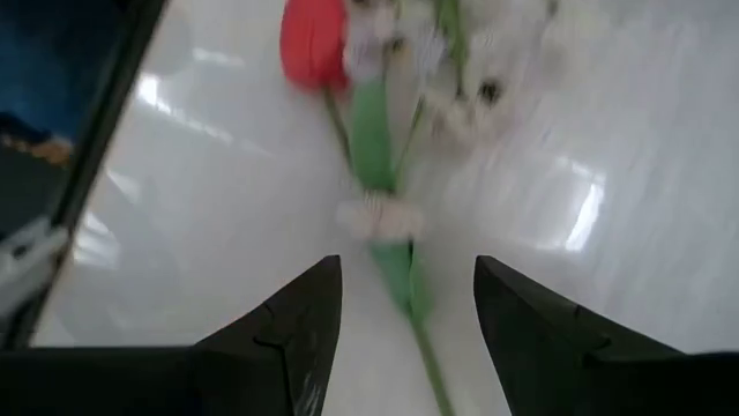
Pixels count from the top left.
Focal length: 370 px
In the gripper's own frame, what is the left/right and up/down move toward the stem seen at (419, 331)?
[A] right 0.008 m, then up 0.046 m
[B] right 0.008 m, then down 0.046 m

B

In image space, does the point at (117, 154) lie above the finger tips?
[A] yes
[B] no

A

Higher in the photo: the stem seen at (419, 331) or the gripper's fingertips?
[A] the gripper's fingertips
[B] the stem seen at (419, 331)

A

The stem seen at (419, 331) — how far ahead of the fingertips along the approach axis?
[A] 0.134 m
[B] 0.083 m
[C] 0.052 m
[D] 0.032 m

D

